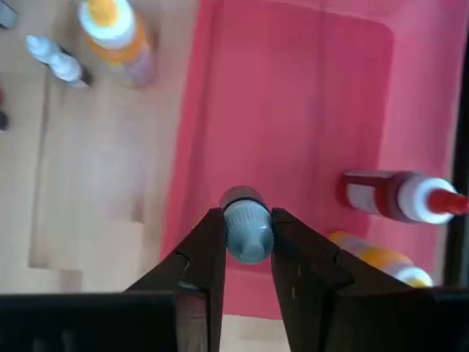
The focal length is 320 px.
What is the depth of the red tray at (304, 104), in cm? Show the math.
Real size: about 24.4 cm
Edge pixels: (183, 117), (452, 133)
Size in the image = sqrt((452 - 183)^2 + (133 - 117)^2) = 269 px
Depth = focal length * real size / size in the image = 320 * 24.4 / 269 = 29.0 cm
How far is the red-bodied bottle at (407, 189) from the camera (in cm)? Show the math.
Real size: about 3.2 cm
Edge pixels: (405, 222), (409, 171)
Size in the image = sqrt((409 - 405)^2 + (222 - 171)^2) = 51 px
Depth = focal length * real size / size in the image = 320 * 3.2 / 51 = 20.1 cm
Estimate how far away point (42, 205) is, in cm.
26.0
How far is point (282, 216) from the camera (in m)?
0.099
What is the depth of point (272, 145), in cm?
27.7
